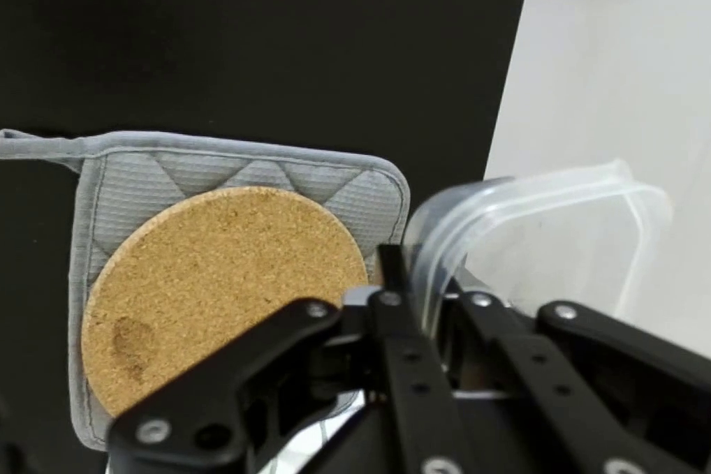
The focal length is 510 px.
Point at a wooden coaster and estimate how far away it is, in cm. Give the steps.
Pixel: (246, 249)
Edges: (82, 342), (334, 216)
Size in the image = √((334 - 82)² + (342 - 216)²) = 282 px
True size ≈ 16.1 cm
Depth = focal length × true size / size in the image = 510 × 16.1 / 282 = 29.1 cm
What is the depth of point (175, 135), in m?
0.273
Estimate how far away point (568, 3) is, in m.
0.352
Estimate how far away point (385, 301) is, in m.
0.126
